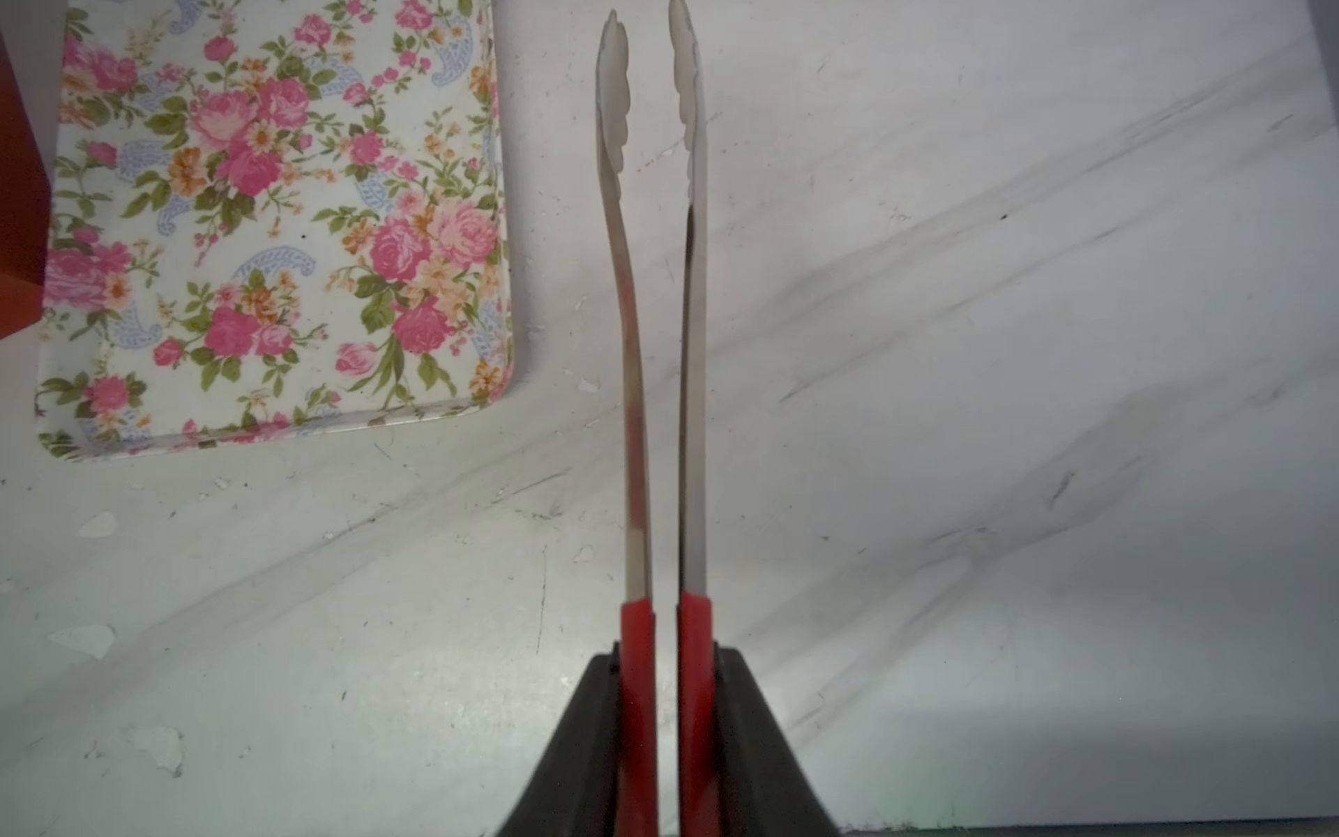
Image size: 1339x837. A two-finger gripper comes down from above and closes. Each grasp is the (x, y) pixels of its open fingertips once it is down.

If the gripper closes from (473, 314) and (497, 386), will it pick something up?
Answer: No

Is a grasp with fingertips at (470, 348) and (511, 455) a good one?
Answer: Yes

